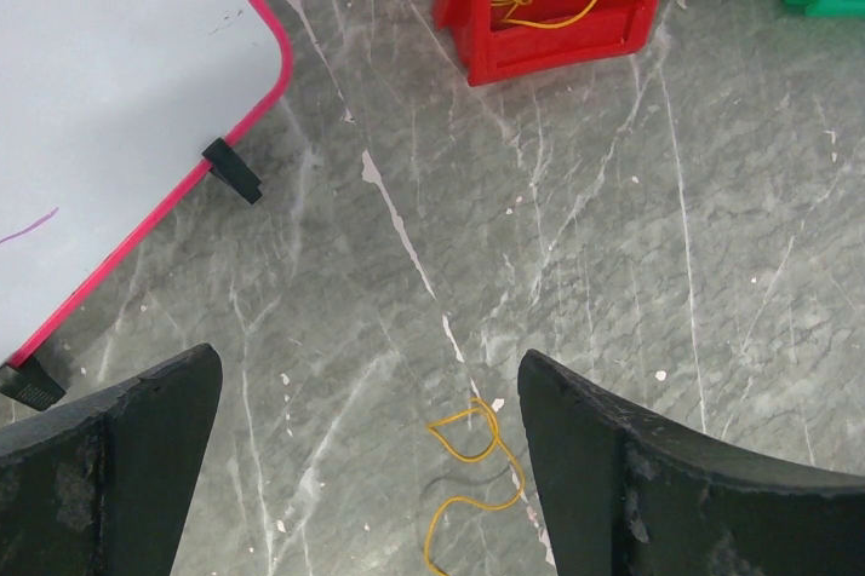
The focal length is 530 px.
Q1. In gripper-forward terms, how far away is the red-rimmed white board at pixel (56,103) from the tips (inches)? Use a full sentence.
A1. The approach depth from the fingertips to the red-rimmed white board is about 5.0 inches.

Q2. Determine if the red-rimmed white board is positioned left of the end effector.
A2. yes

